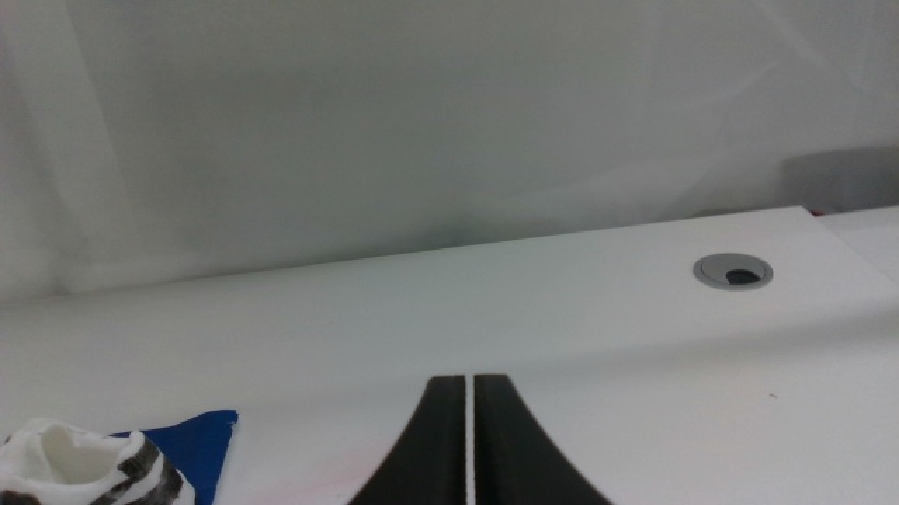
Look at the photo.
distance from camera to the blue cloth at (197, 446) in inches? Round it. 16 inches
